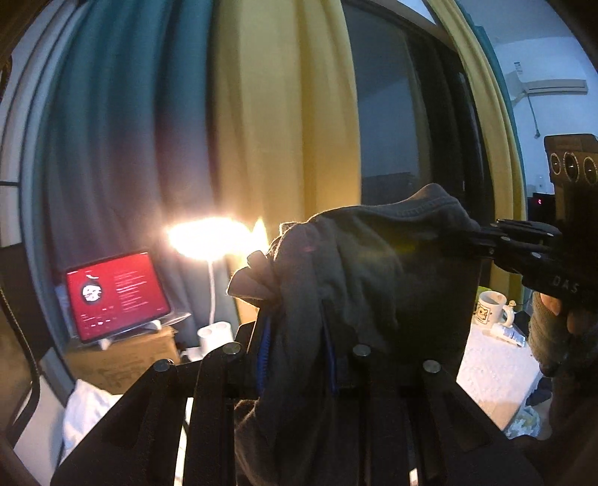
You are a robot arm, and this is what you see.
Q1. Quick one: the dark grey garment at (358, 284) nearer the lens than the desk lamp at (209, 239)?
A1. yes

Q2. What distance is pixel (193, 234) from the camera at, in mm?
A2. 407 mm from the camera.

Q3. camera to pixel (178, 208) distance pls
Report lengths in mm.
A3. About 443 mm from the camera.

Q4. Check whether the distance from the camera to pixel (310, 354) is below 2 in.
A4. no

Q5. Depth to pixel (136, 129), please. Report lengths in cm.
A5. Roughly 35.3 cm from the viewpoint.

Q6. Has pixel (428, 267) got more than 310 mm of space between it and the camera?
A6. no

